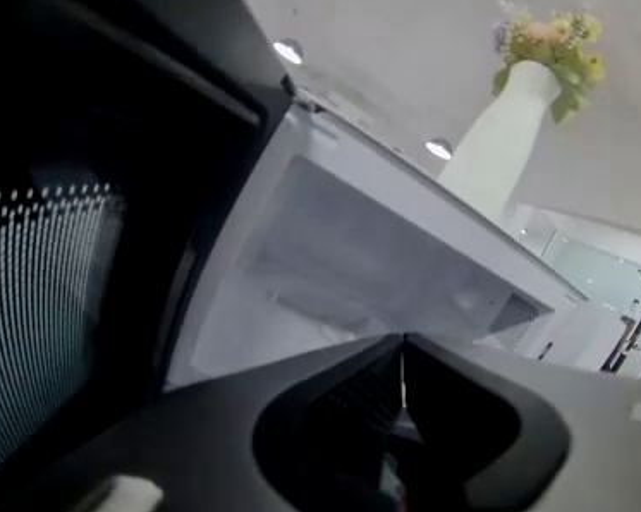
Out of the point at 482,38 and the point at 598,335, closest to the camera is the point at 598,335.
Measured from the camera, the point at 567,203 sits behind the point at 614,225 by 0.6 metres.
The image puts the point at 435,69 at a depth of 2.9 metres.
